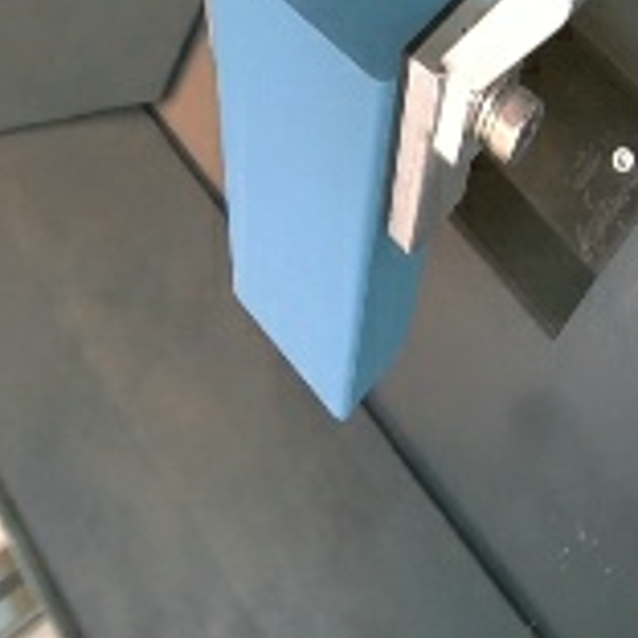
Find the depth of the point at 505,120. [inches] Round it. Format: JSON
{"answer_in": 4}
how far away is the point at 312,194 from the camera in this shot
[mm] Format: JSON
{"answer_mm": 138}
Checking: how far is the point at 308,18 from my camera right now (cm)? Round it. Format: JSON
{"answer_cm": 11}
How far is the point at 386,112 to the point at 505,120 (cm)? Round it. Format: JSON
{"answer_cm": 2}
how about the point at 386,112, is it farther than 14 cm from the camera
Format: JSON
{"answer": false}
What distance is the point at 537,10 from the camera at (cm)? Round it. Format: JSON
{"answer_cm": 9}
